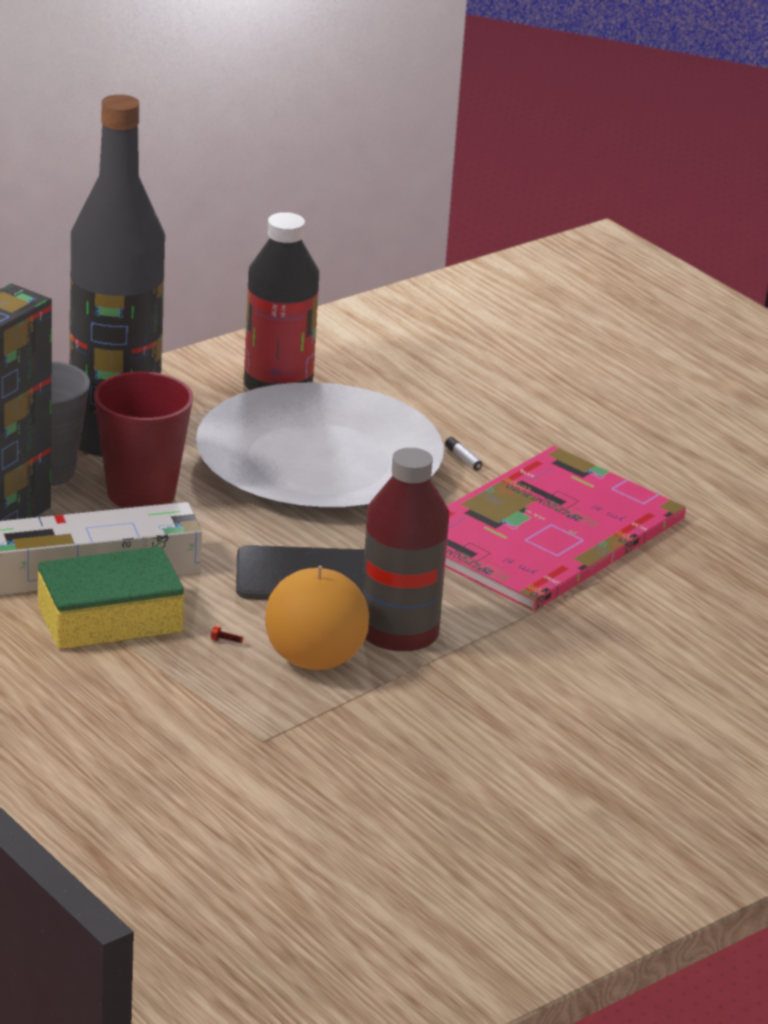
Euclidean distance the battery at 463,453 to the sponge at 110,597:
0.40 m
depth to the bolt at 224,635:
2.28 m
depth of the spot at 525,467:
2.52 m
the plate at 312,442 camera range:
2.55 m
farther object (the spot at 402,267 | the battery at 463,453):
The spot at 402,267
